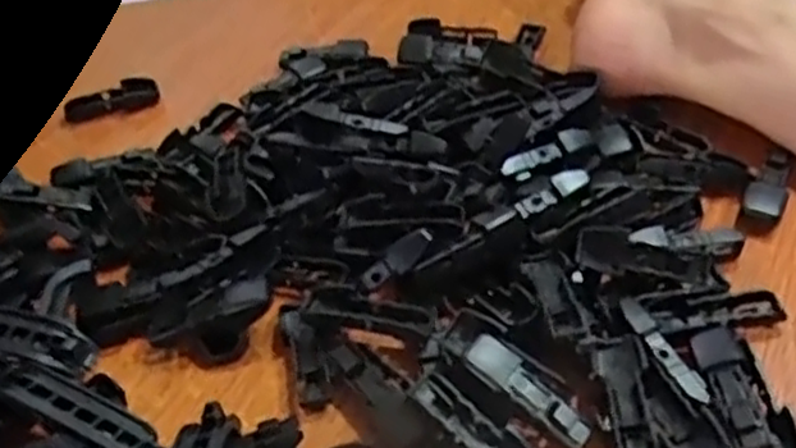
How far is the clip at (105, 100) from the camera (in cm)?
47.7
